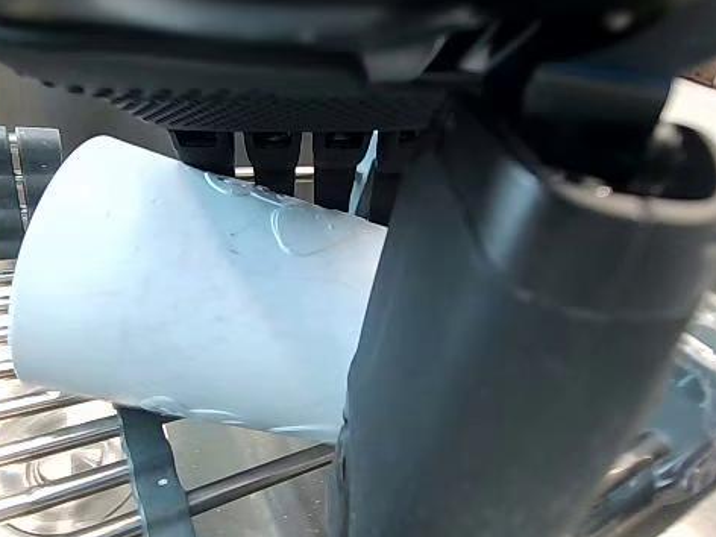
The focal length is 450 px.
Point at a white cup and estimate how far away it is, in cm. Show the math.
Position in the image: (185, 310)
Edge pixels: (160, 413), (218, 178)
Size in the image = √((218 − 160)² + (413 − 178)²) = 242 px
Physical size ≈ 5.1 cm
Depth = focal length × physical size / size in the image = 450 × 5.1 / 242 = 9.5 cm
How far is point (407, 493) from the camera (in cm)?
6.8
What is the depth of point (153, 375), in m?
0.09
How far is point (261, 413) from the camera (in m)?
0.09
